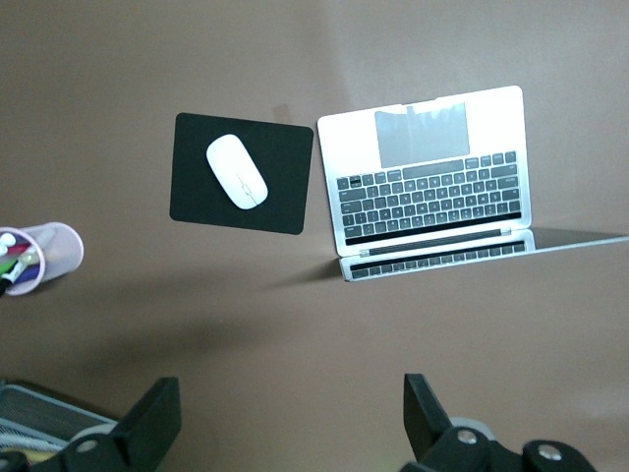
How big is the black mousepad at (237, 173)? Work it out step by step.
Actual size ~ 20.5 cm
Edge pixels: (172, 166), (307, 181)
Apparent size = sqrt((307 - 172)**2 + (181 - 166)**2) = 136 px
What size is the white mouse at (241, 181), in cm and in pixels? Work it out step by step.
Actual size ~ 11.2 cm
Edge pixels: (217, 138), (255, 206)
Apparent size = sqrt((255 - 217)**2 + (206 - 138)**2) = 78 px
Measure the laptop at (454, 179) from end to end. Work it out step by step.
Actual size ~ 30.0 cm
Edge pixels: (329, 200), (527, 168)
Apparent size = sqrt((527 - 329)**2 + (200 - 168)**2) = 201 px
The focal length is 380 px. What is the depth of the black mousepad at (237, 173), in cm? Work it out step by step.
Distance = focal length * actual size / apparent size = 380 * 20.5 / 136 = 57.3 cm
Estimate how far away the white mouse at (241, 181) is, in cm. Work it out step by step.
Distance = focal length * actual size / apparent size = 380 * 11.2 / 78 = 54.6 cm
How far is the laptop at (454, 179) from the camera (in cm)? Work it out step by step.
Distance = focal length * actual size / apparent size = 380 * 30.0 / 201 = 56.7 cm
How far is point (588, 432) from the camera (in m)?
0.633
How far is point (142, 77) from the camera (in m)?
0.558
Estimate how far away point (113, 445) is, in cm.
10.6
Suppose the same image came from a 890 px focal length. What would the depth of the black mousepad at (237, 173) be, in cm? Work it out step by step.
Distance = focal length * actual size / apparent size = 890 * 20.5 / 136 = 134.2 cm
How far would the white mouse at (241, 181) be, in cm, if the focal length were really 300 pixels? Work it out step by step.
Distance = focal length * actual size / apparent size = 300 * 11.2 / 78 = 43.1 cm
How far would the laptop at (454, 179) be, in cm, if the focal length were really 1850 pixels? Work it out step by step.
Distance = focal length * actual size / apparent size = 1850 * 30.0 / 201 = 276.1 cm
